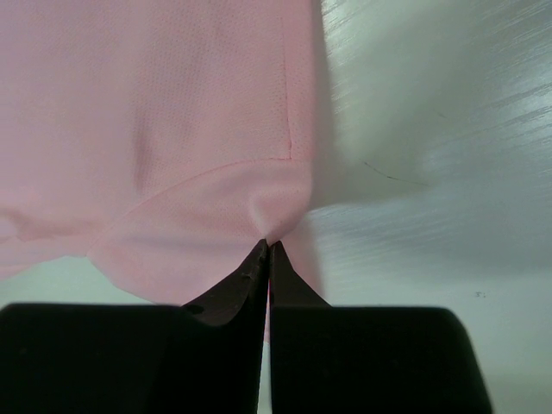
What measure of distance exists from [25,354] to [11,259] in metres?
0.280

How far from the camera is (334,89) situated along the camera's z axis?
0.405 feet

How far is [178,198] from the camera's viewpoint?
0.167m

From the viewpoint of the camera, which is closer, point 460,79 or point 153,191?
point 460,79

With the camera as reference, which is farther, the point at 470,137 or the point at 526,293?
the point at 526,293

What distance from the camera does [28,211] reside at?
21.8 cm

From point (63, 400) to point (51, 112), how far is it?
185 mm

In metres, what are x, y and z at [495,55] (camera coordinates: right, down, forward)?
(0.065, -0.046, 0.103)

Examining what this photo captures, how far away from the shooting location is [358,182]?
0.142 m

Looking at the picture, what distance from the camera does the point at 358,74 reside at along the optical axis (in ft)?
0.387

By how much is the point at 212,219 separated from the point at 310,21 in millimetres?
97

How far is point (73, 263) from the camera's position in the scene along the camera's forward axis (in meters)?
0.250

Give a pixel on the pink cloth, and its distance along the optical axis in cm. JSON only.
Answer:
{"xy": [172, 103], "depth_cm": 14.4}

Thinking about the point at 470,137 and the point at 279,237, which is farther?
the point at 279,237

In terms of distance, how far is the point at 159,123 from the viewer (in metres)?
0.151

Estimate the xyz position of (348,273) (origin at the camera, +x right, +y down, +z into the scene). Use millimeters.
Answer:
(33, 35, 172)

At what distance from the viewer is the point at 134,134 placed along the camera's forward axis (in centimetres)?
15.7
